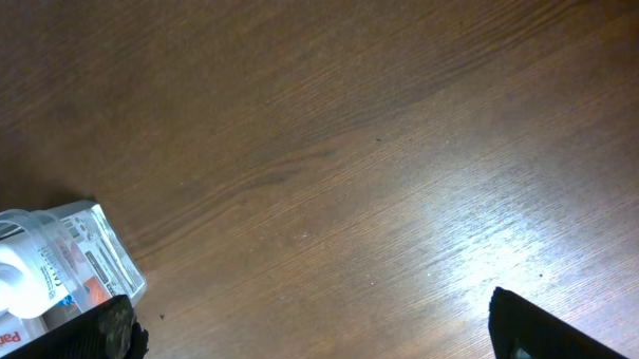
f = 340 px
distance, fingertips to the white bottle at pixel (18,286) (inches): 10.0
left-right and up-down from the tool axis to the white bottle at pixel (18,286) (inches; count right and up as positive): [-8.0, -3.7]
